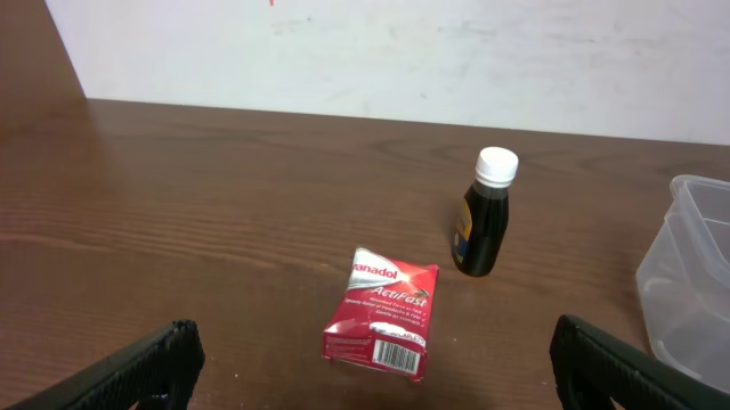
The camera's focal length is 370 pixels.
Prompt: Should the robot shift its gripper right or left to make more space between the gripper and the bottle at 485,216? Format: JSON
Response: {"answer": "left"}

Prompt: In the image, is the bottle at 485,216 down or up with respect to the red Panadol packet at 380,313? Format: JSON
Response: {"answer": "up"}

